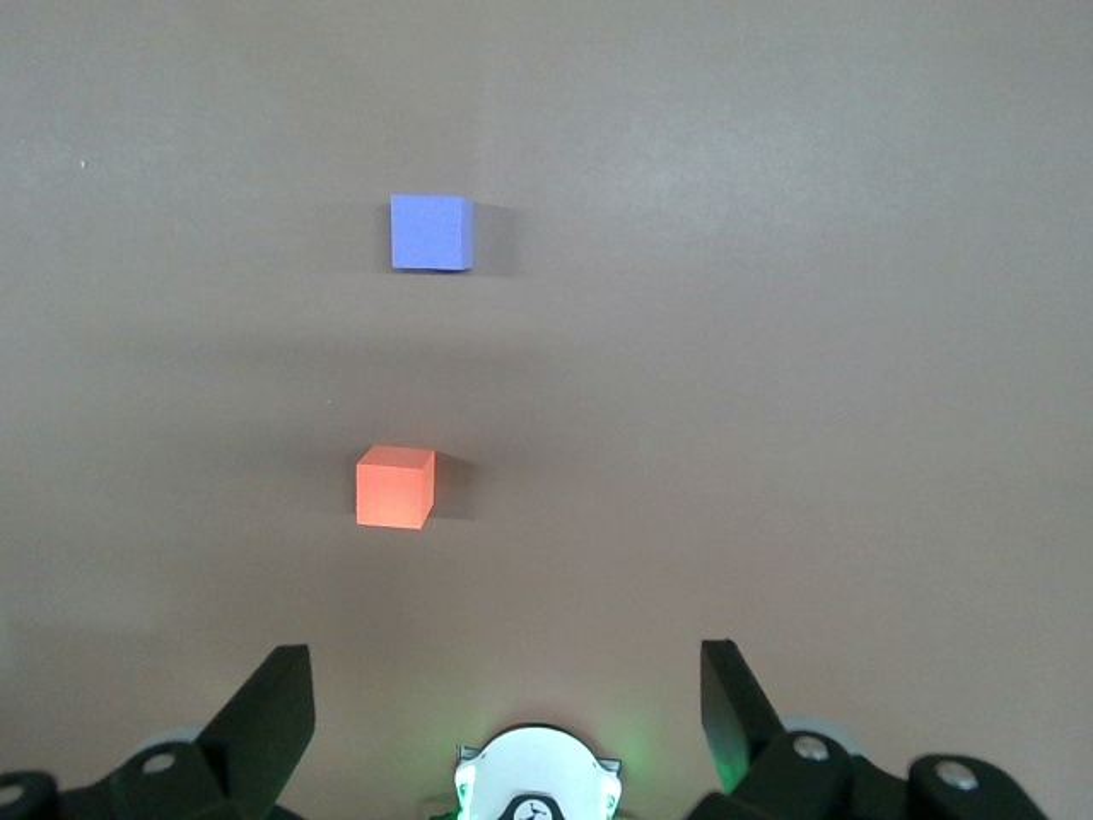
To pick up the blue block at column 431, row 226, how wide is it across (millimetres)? 68 mm
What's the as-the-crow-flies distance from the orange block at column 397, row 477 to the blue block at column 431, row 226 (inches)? 9.0 in
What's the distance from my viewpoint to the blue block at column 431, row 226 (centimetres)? 55.5 cm
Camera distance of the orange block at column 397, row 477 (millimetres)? 615 mm
